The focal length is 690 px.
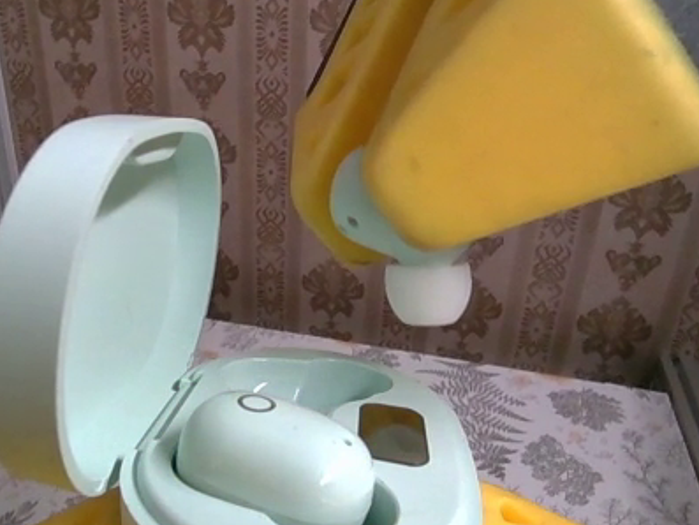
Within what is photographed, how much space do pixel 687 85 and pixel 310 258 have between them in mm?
655

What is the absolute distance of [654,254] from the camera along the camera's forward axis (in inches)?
25.78

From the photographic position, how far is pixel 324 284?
29.09 inches

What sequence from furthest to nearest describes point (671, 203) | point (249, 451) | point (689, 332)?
point (689, 332) → point (671, 203) → point (249, 451)

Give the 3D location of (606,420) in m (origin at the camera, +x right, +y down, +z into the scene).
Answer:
(0.217, 0.134, 0.602)

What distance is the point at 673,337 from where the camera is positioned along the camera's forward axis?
68.6 cm

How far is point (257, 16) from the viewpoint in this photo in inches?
24.90

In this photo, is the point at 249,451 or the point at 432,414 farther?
the point at 432,414

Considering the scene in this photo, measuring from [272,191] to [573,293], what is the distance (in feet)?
1.030

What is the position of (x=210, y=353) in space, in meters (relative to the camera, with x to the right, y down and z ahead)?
(-0.135, 0.088, 0.653)

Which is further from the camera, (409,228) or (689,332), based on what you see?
(689,332)

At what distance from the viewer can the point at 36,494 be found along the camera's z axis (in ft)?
1.558

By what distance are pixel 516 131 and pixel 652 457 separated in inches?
21.95

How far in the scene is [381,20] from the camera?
0.371 feet

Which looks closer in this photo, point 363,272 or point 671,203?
point 671,203

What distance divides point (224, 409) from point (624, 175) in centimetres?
5.3

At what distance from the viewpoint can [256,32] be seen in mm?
639

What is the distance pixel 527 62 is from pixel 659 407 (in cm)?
61.7

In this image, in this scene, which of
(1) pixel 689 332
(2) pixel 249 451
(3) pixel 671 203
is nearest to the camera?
(2) pixel 249 451

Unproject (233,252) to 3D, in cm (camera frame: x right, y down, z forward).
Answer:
(-12.8, -1.1, 74.4)

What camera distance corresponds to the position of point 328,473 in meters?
0.072

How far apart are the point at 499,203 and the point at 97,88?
69.3 centimetres

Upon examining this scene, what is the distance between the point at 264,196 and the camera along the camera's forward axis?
27.88 inches
